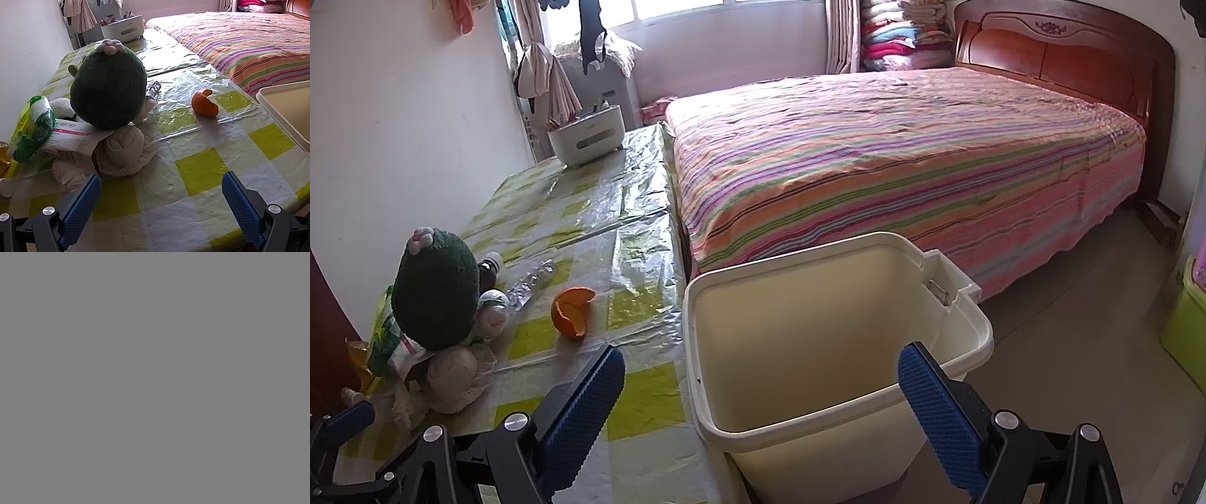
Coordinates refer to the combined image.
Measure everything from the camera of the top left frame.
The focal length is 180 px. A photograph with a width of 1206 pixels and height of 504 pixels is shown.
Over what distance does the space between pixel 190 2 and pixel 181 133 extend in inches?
112.21

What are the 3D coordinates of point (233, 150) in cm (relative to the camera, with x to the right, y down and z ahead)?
(9.9, 3.1, 20.5)

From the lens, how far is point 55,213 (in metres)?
0.07

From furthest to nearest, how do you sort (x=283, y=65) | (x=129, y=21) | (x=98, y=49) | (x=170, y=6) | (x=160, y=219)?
(x=170, y=6) > (x=129, y=21) > (x=283, y=65) > (x=98, y=49) > (x=160, y=219)

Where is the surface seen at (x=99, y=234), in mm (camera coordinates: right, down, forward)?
(-59, 113, 153)

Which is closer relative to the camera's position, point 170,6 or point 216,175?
point 216,175

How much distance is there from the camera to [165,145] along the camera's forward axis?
0.23m

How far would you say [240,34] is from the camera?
1.917 ft

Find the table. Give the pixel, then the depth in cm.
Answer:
(202, 170), 19.5 cm

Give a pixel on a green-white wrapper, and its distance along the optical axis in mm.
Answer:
[32,129], 221 mm

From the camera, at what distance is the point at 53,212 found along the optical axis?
0.215 feet

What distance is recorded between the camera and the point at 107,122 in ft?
0.65

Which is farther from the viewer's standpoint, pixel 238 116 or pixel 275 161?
pixel 238 116

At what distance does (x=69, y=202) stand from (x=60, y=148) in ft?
0.44

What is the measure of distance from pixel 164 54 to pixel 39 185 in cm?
48.9

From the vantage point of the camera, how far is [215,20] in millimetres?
915

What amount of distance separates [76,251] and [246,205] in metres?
0.17

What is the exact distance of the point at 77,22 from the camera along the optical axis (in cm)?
146.4

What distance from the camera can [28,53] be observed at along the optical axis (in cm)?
72.4

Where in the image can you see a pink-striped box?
(70, 139)
